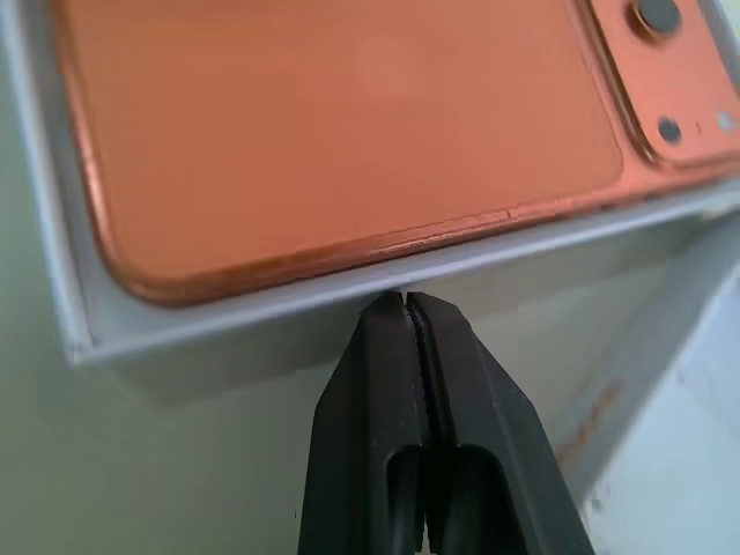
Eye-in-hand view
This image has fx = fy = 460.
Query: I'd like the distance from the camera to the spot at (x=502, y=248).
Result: 9.3 centimetres
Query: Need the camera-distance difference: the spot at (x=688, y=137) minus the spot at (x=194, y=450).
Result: 2.3 centimetres
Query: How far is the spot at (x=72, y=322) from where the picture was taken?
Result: 7.3 centimetres
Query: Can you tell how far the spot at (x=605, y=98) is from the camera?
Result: 10.5 centimetres
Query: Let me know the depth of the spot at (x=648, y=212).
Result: 10.7 centimetres
